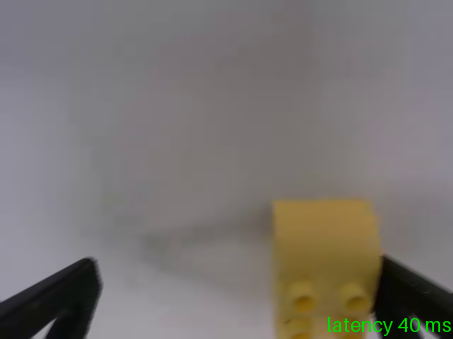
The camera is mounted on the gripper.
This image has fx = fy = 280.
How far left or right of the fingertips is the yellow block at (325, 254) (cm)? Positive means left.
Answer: -2.8
